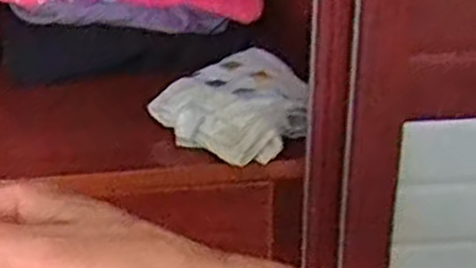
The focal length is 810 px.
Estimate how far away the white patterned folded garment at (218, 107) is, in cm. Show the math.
Opposite edges: (147, 107), (309, 107)
True size: about 16.7 cm
Size in the image = 309 - 147 = 162 px
Depth = focal length * true size / size in the image = 810 * 16.7 / 162 = 83.5 cm
